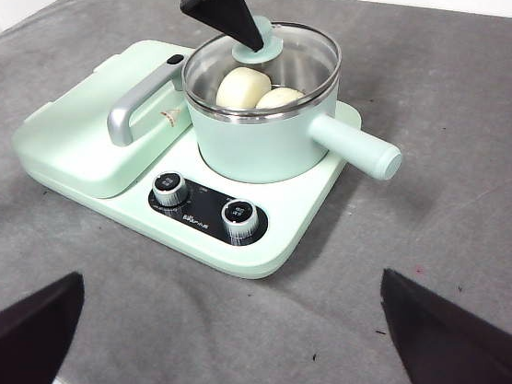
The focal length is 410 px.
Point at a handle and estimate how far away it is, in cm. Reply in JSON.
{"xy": [170, 70], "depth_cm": 46.6}
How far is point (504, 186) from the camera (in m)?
0.45
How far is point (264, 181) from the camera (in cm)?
42.3
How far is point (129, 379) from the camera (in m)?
0.36
